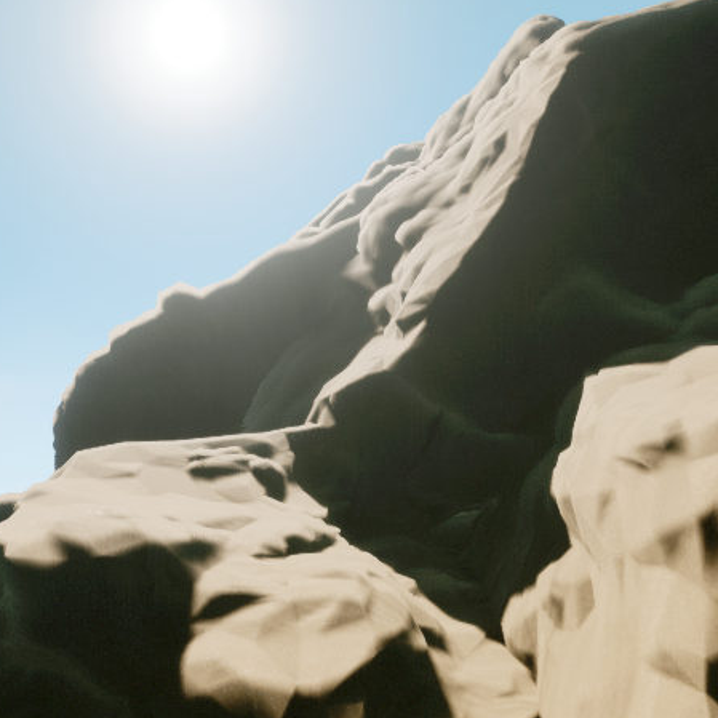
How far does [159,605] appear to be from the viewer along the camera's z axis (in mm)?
6458

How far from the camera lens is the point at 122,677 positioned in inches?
221

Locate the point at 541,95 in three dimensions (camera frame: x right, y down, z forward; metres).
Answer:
(6.64, -9.79, 19.89)

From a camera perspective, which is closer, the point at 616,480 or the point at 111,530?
the point at 111,530

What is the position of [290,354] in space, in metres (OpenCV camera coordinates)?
(-3.61, -0.23, 25.80)

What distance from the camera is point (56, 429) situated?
108 feet

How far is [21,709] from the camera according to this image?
20.8 ft

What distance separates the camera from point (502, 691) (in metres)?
8.15

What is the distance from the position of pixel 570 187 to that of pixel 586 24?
34.4 feet

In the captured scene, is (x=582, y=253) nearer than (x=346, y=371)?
Yes

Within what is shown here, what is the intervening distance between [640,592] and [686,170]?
15266 mm

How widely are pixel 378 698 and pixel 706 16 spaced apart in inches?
974

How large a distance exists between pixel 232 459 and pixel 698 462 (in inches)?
382

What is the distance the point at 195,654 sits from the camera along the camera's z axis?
6.01 m

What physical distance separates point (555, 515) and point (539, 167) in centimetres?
1282

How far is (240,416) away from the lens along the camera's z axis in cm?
3081

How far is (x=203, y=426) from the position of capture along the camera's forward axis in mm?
30120

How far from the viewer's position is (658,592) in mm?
6490

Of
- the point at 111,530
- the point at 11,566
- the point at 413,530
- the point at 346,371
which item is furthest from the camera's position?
the point at 346,371

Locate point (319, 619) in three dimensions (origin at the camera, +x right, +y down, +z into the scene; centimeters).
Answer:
(-59, 364, 709)

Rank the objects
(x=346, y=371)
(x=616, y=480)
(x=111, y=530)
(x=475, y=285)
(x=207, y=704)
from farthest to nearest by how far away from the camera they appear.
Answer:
(x=346, y=371)
(x=475, y=285)
(x=616, y=480)
(x=111, y=530)
(x=207, y=704)

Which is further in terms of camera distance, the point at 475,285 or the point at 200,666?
the point at 475,285

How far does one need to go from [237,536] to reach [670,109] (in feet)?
64.1
